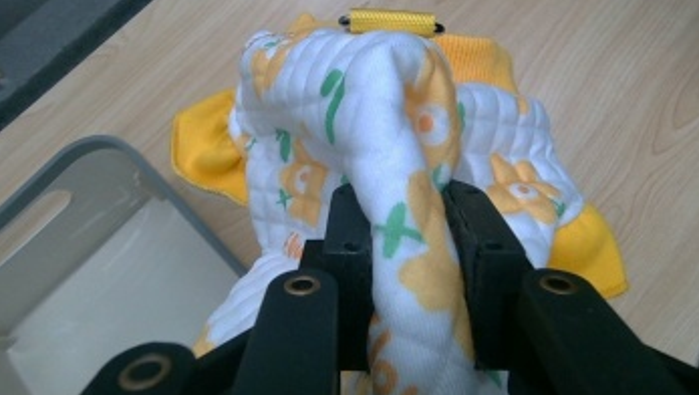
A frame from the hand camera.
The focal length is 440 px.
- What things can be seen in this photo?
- patterned quilted fabric item, grey bin, black gripper, small yellow spring
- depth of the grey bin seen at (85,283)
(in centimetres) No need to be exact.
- 35 centimetres
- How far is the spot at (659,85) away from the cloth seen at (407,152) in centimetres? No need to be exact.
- 35 centimetres
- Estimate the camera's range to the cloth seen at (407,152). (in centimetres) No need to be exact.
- 9 centimetres
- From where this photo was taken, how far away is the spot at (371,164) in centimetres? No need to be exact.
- 9 centimetres
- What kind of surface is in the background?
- It is a light brown surface with a wood-grain look.
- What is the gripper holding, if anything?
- white quilted fabric with a yellow and green print
